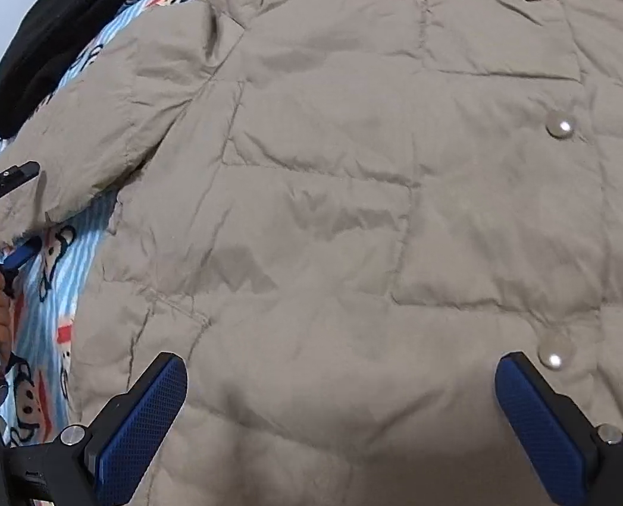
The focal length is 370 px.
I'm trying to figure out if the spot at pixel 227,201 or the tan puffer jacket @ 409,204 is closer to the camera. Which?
tan puffer jacket @ 409,204
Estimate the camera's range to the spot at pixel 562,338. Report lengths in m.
0.117
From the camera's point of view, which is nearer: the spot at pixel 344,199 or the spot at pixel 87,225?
spot at pixel 344,199
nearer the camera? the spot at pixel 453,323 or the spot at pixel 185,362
spot at pixel 453,323
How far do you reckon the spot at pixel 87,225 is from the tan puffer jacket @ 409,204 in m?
0.259
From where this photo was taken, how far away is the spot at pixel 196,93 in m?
0.212
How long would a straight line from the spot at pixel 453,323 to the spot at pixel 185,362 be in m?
0.130
